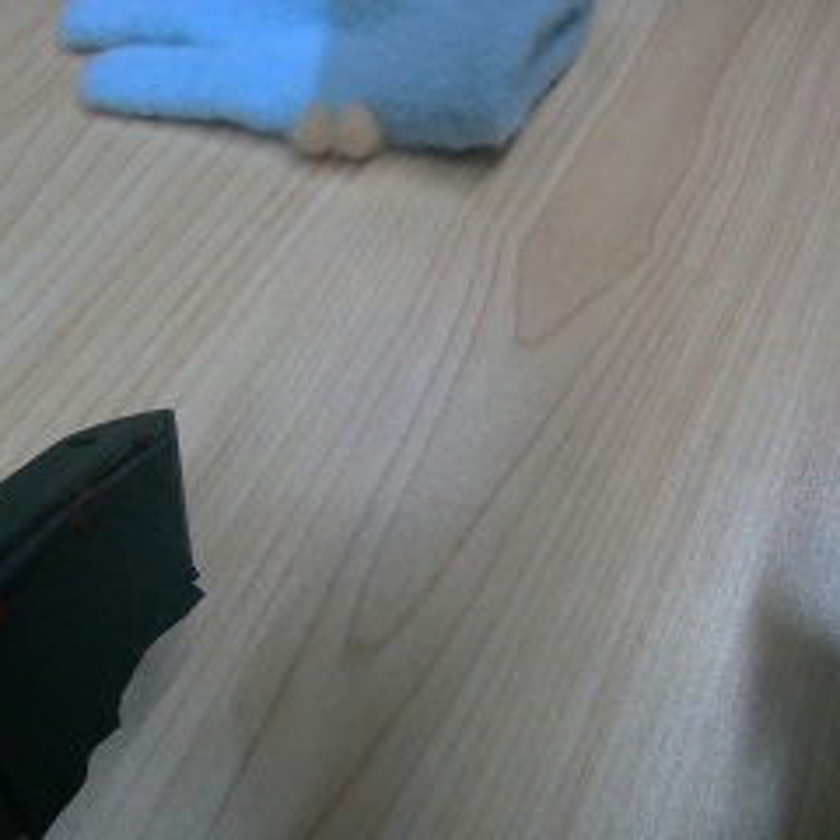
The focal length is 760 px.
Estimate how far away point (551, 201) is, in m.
0.153
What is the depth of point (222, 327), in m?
0.139
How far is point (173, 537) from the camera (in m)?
0.087
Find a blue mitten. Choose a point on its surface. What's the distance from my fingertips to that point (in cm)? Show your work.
Where the fingertips would meet: pixel (540, 471), depth: about 11.4 cm
Blue mitten: pixel (344, 75), depth: about 15.8 cm
Ahead = object depth - fingertip depth = 15.8 - 11.4 = 4.4 cm
Right of the fingertips: about -3.7 cm
Down from the fingertips: about -7.9 cm
Total distance = sqrt(ahead^2 + right^2 + down^2) = sqrt(4.4^2 + (-3.7)^2 + (-7.9)^2) = 9.8 cm
